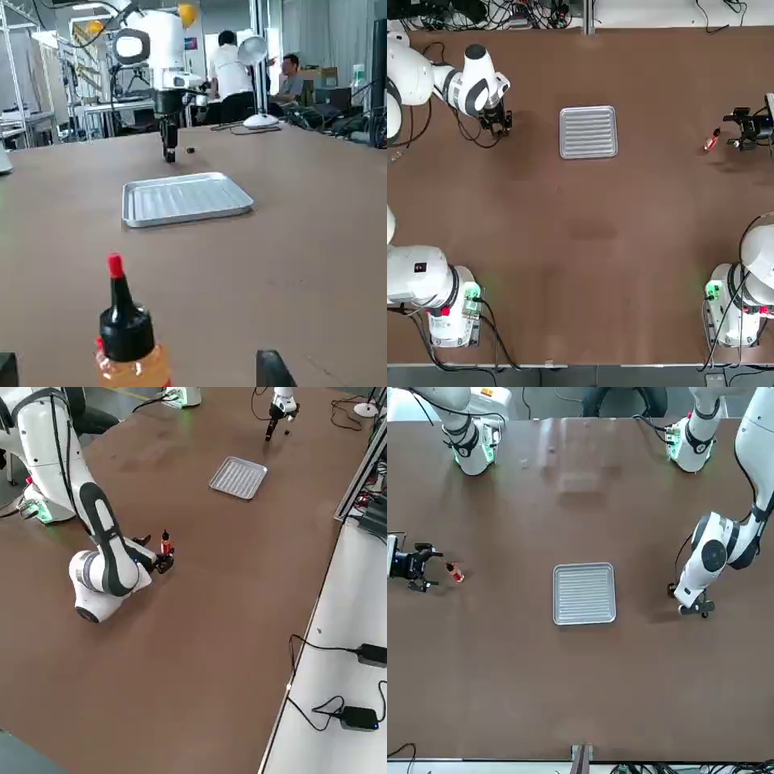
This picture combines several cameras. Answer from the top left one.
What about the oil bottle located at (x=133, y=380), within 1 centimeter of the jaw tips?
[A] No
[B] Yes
A
